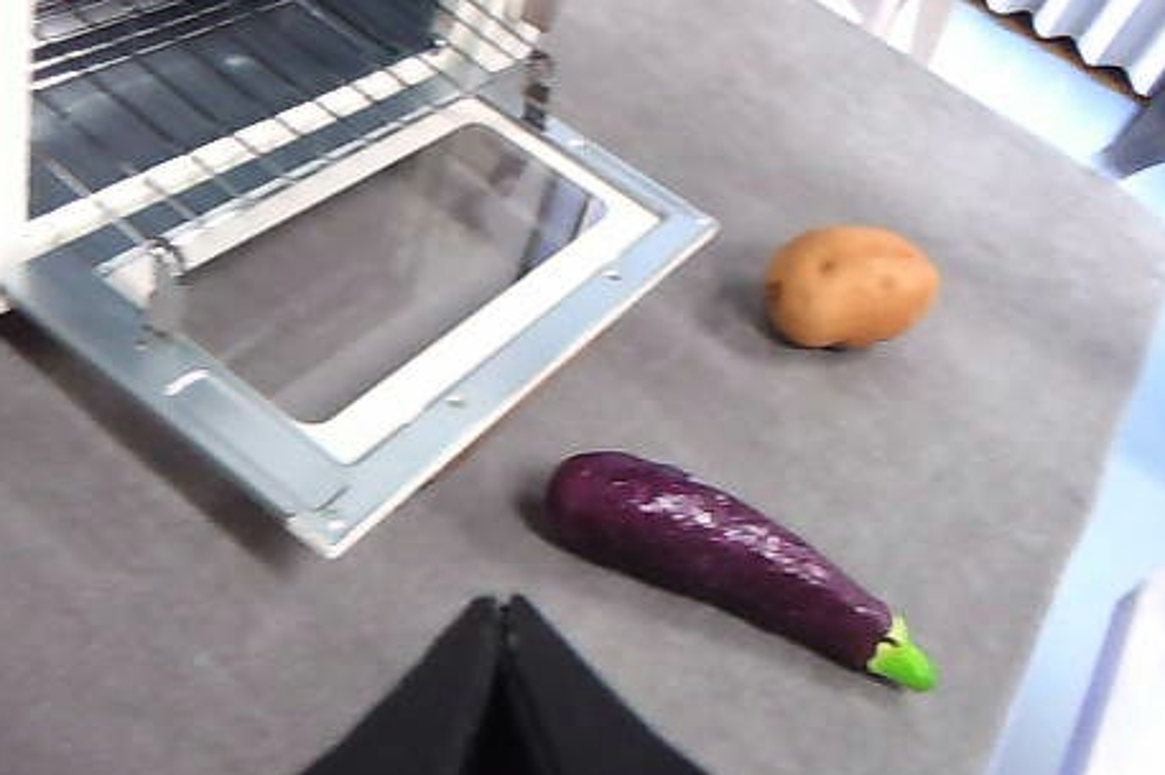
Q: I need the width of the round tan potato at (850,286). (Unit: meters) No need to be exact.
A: 0.06 meters
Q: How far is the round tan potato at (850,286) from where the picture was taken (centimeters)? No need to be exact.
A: 57 centimeters
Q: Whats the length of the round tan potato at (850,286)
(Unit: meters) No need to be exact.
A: 0.09 meters
